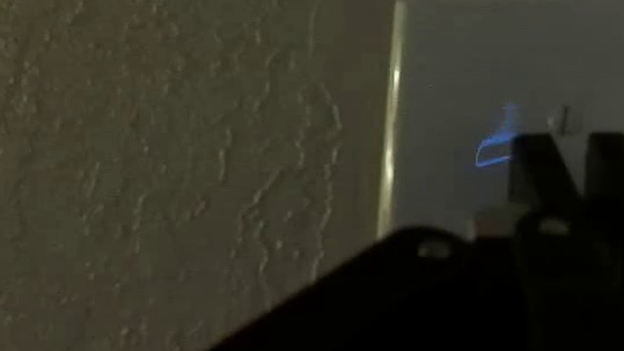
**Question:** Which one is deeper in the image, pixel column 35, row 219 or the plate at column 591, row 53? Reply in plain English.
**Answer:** That's pixel column 35, row 219.

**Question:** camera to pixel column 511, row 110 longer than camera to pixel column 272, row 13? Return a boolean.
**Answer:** false

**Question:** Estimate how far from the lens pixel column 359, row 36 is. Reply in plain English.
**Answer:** Approximately 20.6 cm.

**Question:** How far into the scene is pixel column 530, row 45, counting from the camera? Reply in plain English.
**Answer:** Estimated at 19.0 cm.

